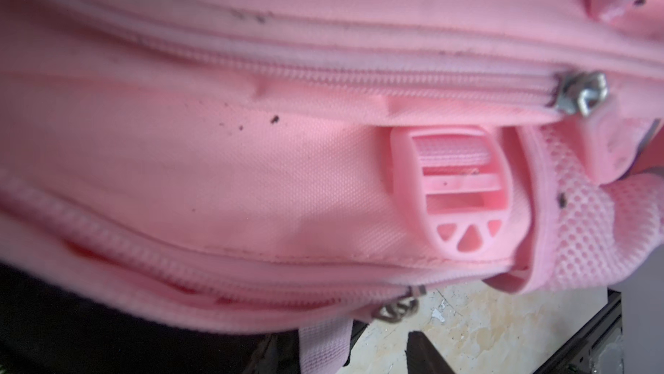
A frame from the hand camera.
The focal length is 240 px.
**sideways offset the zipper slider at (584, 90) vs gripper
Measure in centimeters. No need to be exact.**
7 centimeters to the right

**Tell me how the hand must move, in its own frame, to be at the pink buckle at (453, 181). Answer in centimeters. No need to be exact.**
4 centimeters to the right, 6 centimeters up and 1 centimeter forward

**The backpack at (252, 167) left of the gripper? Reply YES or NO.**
YES

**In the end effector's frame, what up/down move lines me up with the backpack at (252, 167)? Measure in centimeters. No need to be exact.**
7 centimeters up

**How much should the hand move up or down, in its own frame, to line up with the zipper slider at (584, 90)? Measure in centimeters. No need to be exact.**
9 centimeters up

